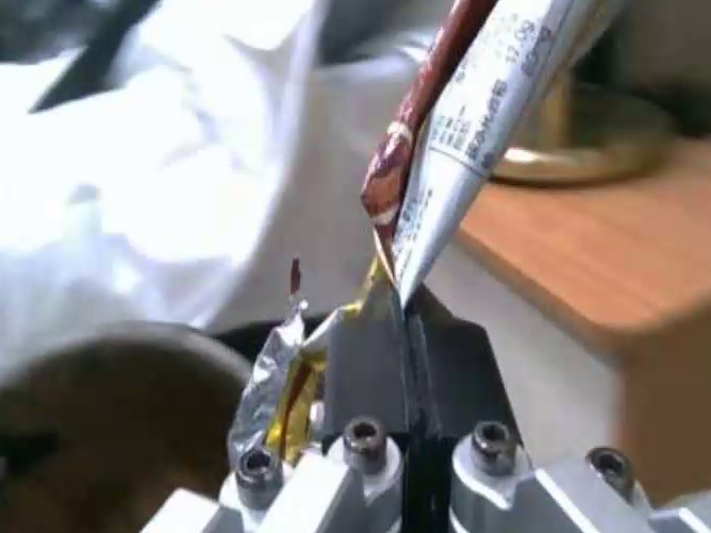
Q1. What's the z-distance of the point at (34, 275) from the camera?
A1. Close to 19.5 inches.

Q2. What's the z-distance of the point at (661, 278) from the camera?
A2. Close to 13.5 inches.

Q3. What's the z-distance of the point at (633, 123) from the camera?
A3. Close to 20.5 inches.

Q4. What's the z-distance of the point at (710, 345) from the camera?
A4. Close to 13.3 inches.

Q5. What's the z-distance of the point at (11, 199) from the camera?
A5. Close to 19.5 inches.

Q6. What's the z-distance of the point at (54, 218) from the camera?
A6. Close to 19.7 inches.

